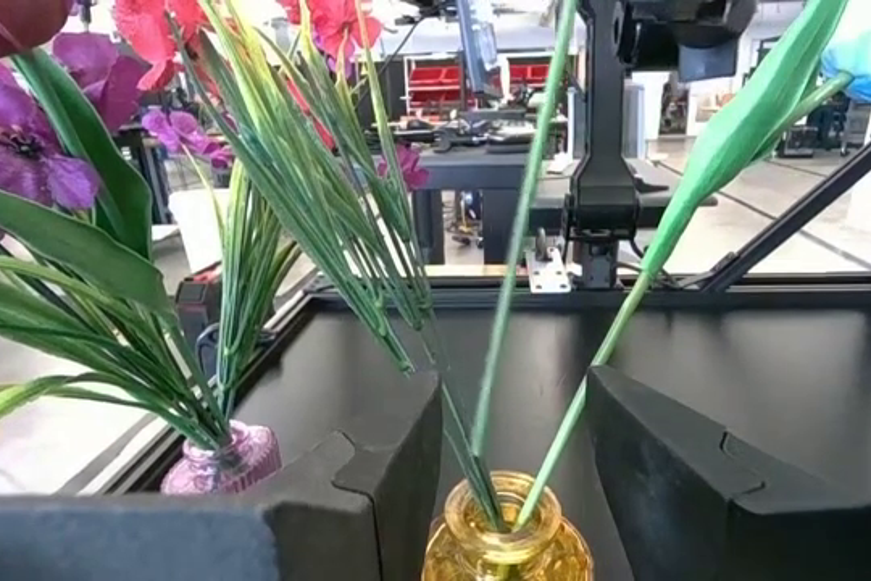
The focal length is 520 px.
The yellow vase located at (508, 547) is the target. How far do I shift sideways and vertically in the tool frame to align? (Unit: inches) 0.2 to the right, 3.7 down
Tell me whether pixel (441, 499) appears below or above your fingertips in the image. below
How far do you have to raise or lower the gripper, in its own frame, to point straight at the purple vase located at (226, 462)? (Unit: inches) 4.8 down
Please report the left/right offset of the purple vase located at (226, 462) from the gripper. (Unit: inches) 5.5 to the left
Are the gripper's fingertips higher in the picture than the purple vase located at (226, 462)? yes
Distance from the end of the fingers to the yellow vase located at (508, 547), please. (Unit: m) 0.107
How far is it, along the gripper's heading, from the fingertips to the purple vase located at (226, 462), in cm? 13.3
